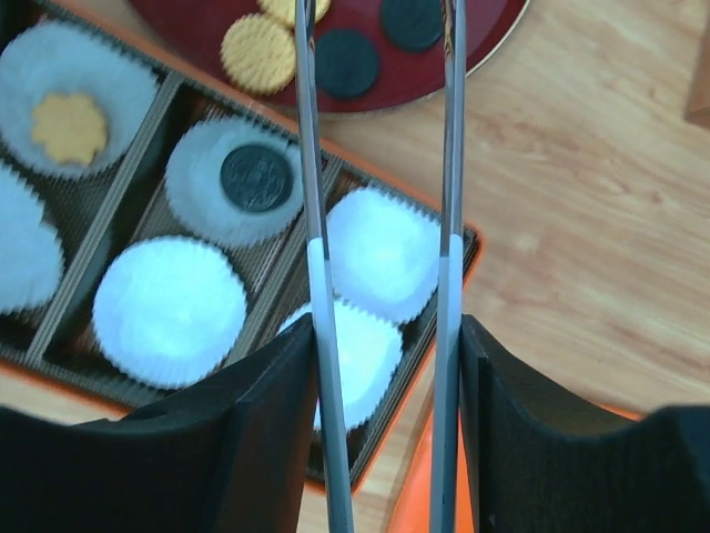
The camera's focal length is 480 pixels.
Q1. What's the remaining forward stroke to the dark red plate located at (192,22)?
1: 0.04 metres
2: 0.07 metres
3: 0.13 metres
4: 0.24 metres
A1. 4

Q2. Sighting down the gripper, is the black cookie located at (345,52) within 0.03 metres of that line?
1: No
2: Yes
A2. 1

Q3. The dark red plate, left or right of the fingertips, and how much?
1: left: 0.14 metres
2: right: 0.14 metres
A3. 1

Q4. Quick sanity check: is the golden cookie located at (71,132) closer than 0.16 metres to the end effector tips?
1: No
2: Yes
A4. 1

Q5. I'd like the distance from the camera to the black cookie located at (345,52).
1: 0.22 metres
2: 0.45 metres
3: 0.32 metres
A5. 3

